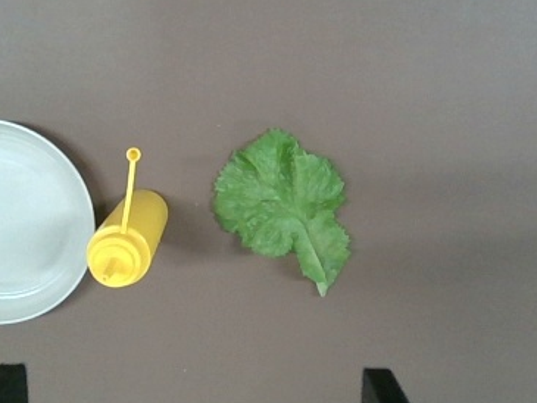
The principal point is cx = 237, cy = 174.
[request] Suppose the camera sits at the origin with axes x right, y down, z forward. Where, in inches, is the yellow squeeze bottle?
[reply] (-3.3, 2.1, 16.0)
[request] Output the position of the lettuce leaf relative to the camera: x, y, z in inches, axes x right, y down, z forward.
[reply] (1.5, 0.7, 21.5)
